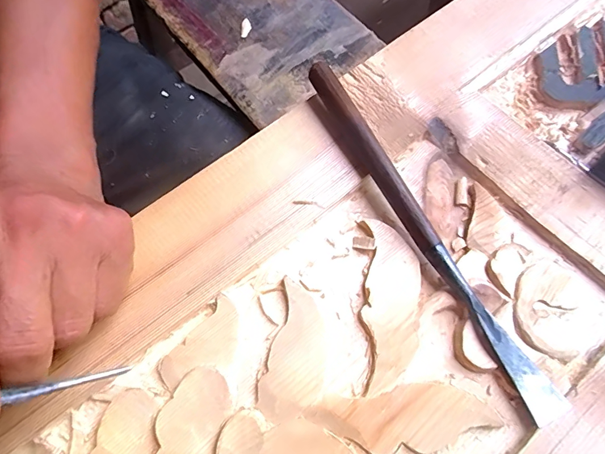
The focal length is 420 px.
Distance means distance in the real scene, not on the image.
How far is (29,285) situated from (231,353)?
0.110 metres

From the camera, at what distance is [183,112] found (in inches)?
14.23

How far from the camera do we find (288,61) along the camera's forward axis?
38.1cm

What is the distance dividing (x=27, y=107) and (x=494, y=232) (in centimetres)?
30.0

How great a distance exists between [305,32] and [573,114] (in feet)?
0.793

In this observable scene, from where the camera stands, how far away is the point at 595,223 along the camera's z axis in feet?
0.869

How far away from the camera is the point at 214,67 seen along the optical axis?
1.250 ft

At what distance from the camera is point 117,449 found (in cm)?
21.8

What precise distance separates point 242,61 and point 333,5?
11.1 centimetres

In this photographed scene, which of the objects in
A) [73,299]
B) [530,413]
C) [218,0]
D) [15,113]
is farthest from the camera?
[218,0]

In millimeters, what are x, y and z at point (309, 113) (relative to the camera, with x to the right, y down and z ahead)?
(5, -83, 303)

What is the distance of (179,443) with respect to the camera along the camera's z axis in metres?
0.219

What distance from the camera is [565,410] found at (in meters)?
0.218

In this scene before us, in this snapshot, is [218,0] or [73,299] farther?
[218,0]

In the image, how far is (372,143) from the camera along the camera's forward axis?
0.271m

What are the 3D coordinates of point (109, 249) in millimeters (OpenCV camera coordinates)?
(-96, 11, 207)

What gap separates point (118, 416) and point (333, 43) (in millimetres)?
347

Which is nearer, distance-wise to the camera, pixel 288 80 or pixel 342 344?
pixel 342 344

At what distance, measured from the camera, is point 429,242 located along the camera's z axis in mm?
250

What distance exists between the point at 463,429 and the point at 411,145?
18.1 cm

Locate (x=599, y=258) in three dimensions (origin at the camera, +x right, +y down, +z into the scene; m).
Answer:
(0.182, 0.019, 0.255)

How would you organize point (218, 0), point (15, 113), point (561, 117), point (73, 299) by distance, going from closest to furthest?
point (73, 299) → point (15, 113) → point (561, 117) → point (218, 0)

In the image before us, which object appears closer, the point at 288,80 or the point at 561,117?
the point at 561,117
